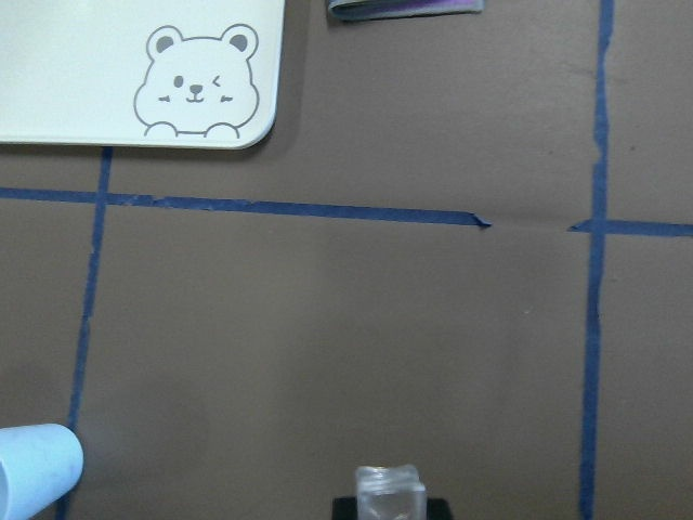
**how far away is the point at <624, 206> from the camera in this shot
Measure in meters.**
0.353

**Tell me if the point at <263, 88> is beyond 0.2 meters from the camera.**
Yes.

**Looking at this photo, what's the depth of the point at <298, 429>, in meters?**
0.379

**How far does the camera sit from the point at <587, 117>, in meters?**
0.363

